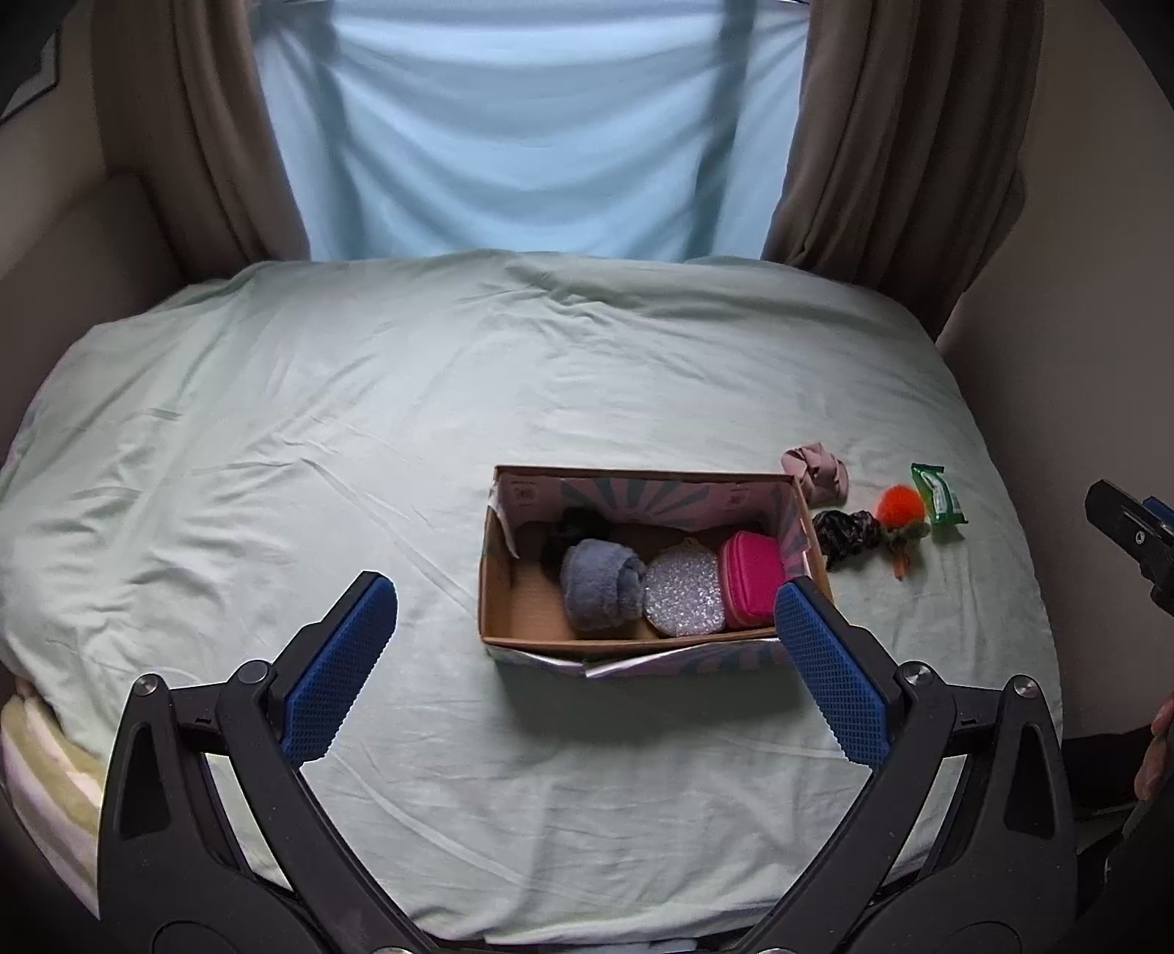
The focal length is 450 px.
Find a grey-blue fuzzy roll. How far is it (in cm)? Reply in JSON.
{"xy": [599, 584], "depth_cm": 38.8}
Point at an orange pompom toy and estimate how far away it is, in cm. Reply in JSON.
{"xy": [899, 507], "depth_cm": 46.0}
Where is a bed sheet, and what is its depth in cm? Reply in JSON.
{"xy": [367, 441], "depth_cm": 54.8}
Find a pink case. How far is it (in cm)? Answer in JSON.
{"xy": [753, 573], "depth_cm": 41.9}
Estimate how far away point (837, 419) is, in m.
0.611
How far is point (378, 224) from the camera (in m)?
0.947
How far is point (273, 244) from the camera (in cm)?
80.6
